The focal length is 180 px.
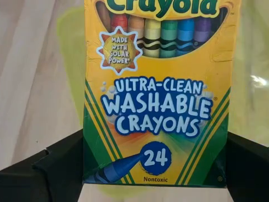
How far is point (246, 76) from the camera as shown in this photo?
0.741ft

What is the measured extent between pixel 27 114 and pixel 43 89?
1.42 inches

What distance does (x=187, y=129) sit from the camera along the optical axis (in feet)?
0.277

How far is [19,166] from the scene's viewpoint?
61 millimetres

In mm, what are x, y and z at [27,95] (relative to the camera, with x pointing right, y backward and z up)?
(-139, -234, 7)

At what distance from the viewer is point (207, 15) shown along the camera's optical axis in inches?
3.23

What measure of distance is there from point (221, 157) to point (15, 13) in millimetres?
325

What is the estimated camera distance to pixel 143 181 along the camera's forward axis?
0.085 metres

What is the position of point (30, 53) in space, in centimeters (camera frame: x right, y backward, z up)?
(-14.3, -25.0, 6.5)

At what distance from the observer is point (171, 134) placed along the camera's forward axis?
8.5cm

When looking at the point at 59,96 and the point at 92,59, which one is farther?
the point at 59,96

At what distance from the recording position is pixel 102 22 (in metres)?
0.083

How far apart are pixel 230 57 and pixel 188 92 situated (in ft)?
0.082

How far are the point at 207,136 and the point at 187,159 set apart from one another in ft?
0.048

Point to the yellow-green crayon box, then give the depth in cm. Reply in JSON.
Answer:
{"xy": [158, 96], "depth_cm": 8.4}

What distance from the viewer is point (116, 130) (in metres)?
0.085

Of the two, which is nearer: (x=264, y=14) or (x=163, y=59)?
(x=163, y=59)

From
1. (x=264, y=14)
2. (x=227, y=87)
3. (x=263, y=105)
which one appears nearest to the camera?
(x=227, y=87)
